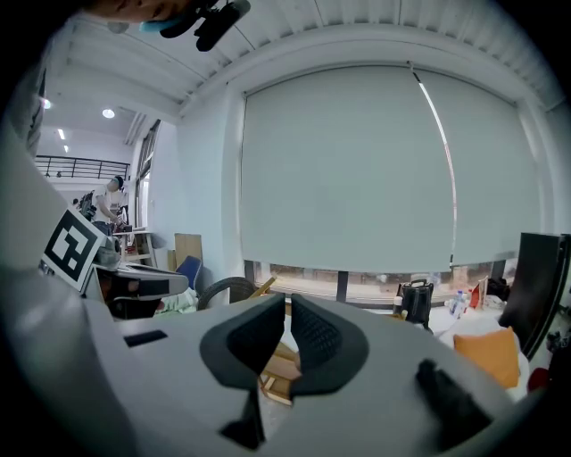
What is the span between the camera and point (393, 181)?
74.5cm

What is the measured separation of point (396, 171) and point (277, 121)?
105.7 centimetres

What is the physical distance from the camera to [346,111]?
80.7cm

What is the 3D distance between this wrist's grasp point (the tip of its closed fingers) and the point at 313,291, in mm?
1287

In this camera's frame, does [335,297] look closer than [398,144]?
No

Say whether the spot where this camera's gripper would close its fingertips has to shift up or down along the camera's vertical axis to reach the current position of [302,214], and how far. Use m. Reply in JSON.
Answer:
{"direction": "up", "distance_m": 0.154}

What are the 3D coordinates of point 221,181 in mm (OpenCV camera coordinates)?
(-568, -397, 1046)

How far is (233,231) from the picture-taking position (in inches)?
46.38

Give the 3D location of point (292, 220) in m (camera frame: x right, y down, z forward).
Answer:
(0.029, -0.056, 1.032)

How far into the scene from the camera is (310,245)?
99.1cm

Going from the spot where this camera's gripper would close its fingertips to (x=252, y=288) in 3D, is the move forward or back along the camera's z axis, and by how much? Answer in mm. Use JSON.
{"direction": "forward", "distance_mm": 807}

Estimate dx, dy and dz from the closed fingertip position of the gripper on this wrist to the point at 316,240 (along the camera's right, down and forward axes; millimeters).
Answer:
(211, 37, 865)

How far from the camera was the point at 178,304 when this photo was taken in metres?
0.768

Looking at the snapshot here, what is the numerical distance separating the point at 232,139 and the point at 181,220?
1069mm

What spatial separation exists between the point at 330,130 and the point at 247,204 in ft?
3.034

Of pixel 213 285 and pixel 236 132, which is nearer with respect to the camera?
pixel 213 285

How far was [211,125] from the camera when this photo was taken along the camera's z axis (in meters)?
1.091

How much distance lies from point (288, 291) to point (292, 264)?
39.6 cm

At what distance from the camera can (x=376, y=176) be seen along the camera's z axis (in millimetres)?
785

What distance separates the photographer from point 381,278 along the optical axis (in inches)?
42.87

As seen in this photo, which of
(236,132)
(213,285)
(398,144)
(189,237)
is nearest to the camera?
(398,144)

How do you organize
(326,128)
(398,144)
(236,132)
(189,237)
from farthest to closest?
(189,237)
(236,132)
(326,128)
(398,144)

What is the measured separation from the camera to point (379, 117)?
2.368 feet

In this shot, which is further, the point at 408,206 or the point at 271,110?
the point at 271,110

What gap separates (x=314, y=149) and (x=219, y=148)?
834mm

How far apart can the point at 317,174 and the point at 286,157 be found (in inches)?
11.63

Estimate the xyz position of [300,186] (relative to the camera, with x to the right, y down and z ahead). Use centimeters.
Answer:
(8.9, -31.2, 99.1)
